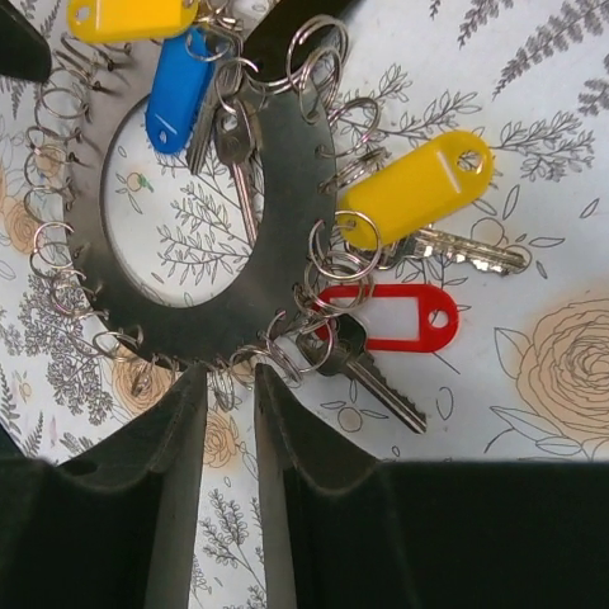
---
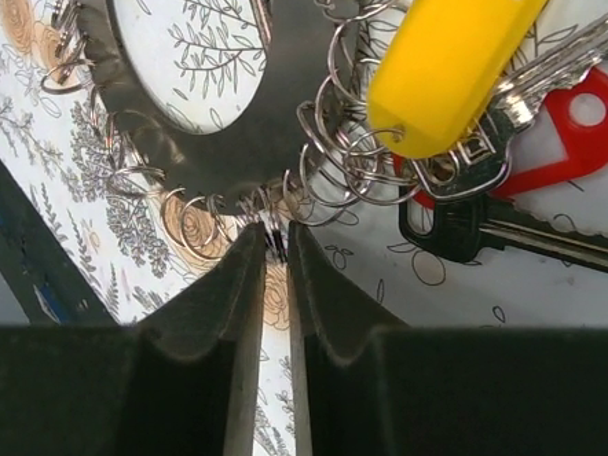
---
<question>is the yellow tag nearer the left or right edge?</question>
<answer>right</answer>
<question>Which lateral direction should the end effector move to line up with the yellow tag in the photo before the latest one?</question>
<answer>right</answer>
